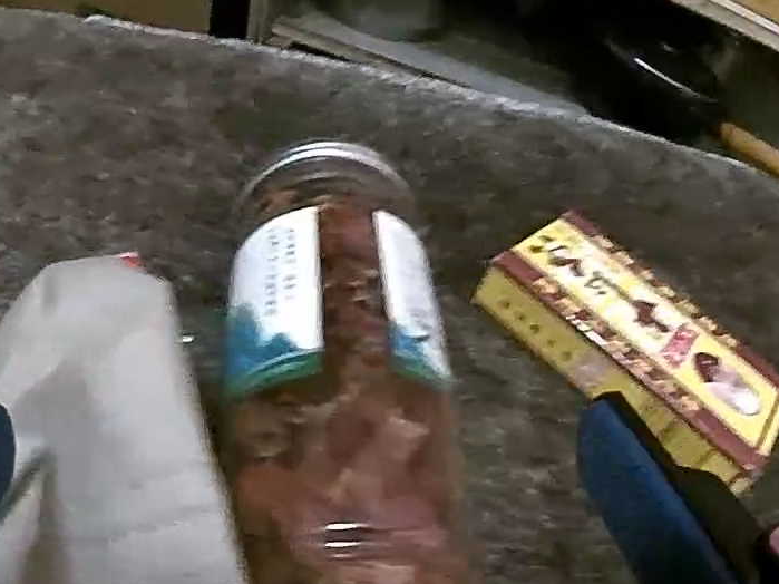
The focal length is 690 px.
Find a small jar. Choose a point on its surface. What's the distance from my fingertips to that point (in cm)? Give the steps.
Where the fingertips would meet: at (298, 385), depth ≈ 12.9 cm
Small jar: at (342, 464), depth ≈ 13.1 cm
Ahead = object depth - fingertip depth = 13.1 - 12.9 = 0.2 cm
Right of the fingertips ≈ 0.9 cm
Down from the fingertips ≈ 1.7 cm
Distance = sqrt(ahead^2 + right^2 + down^2) = sqrt(0.2^2 + 0.9^2 + 1.7^2) = 1.9 cm
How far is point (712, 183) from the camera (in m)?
0.34
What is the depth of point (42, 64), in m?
0.31
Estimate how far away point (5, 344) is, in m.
0.14
